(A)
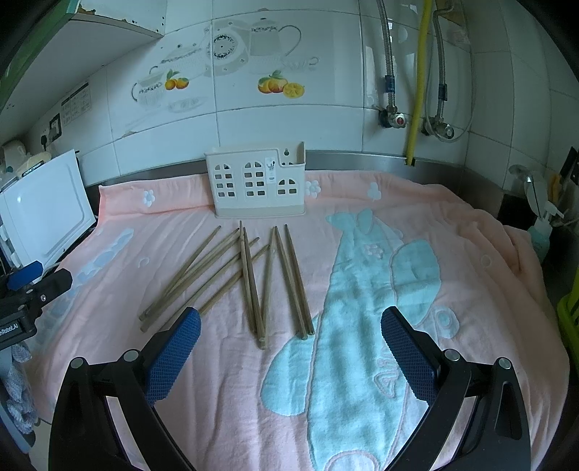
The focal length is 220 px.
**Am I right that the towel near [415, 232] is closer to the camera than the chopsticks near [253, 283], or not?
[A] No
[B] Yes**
[A]

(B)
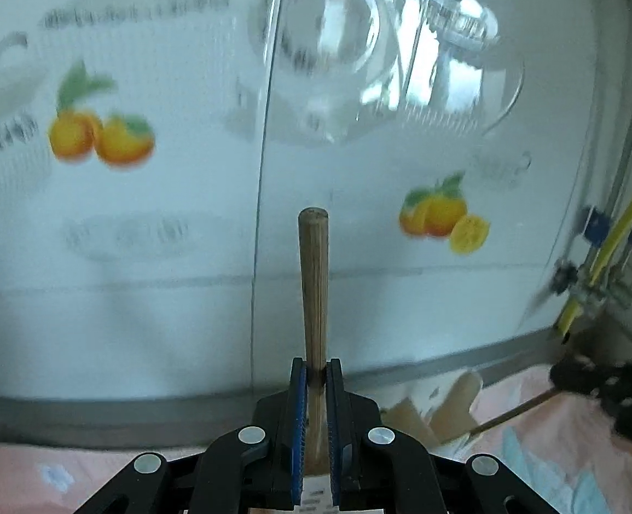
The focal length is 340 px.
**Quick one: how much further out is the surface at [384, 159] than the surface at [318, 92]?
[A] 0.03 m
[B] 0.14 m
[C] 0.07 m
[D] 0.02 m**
[A]

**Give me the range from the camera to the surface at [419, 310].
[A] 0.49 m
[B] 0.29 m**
[B]

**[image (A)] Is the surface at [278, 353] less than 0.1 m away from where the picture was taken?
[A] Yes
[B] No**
[B]

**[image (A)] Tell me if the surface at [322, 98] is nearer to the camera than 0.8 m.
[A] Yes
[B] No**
[A]

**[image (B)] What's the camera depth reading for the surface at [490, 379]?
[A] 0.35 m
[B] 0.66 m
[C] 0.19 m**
[A]

